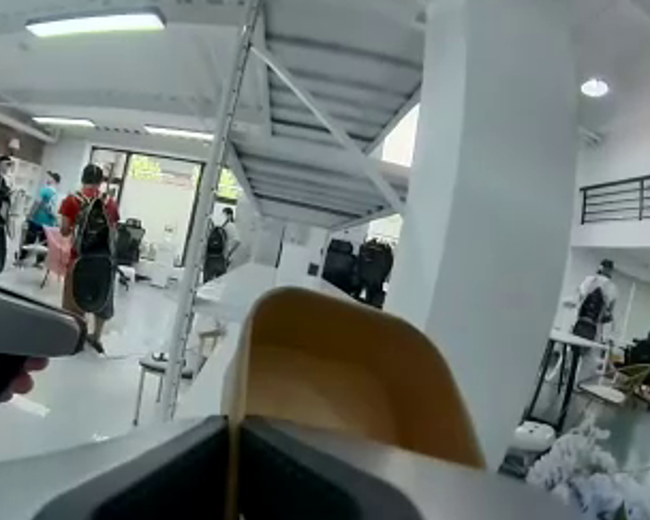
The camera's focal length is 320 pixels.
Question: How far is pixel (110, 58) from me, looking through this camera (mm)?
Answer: 2490 millimeters.

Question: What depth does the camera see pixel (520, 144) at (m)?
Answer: 0.50 meters.

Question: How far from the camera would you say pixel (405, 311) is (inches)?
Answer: 23 inches.

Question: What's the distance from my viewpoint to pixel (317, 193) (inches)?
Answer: 50 inches.

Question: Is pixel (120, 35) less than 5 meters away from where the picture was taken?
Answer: Yes.

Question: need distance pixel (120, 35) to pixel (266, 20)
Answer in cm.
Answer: 247 centimeters.

